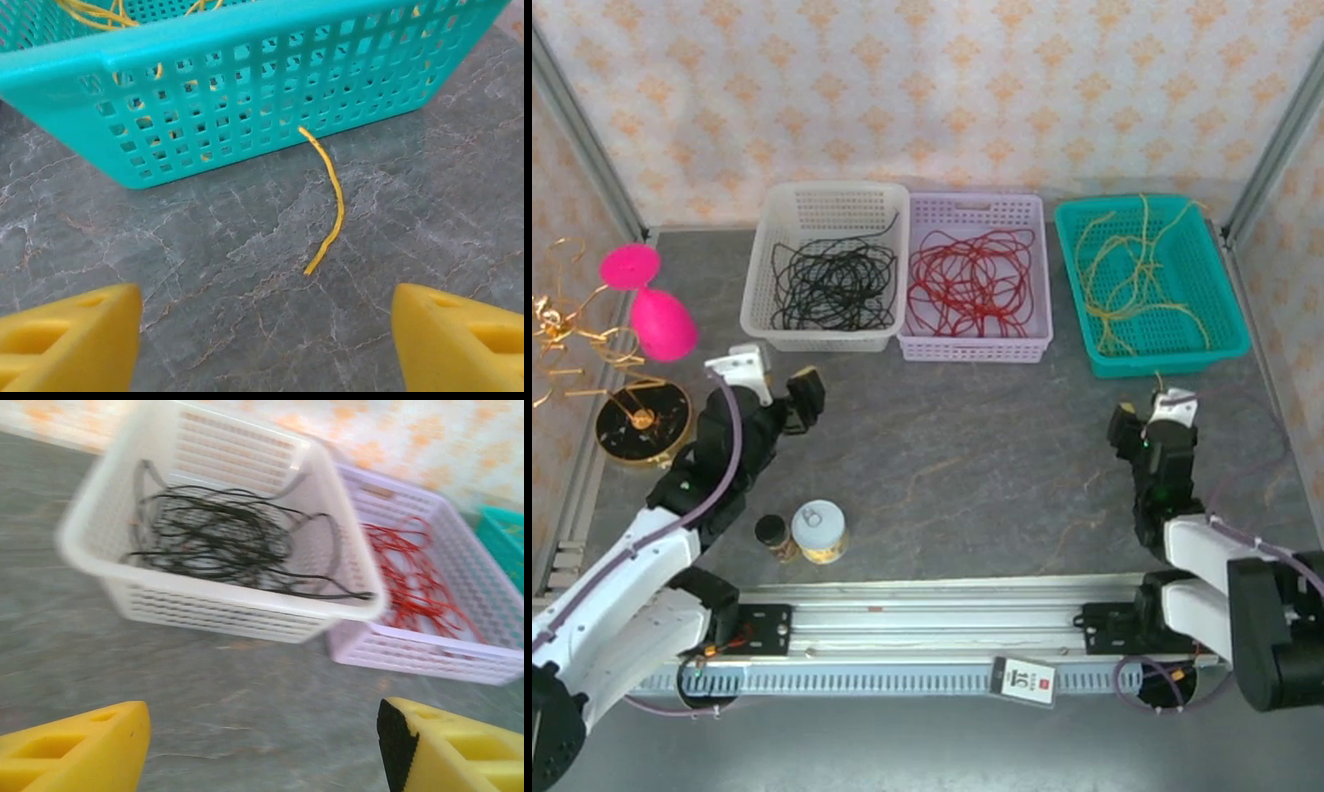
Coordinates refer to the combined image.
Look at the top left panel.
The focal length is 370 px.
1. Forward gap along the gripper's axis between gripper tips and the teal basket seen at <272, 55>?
77 mm
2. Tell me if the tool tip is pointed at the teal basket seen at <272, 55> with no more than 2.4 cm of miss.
no
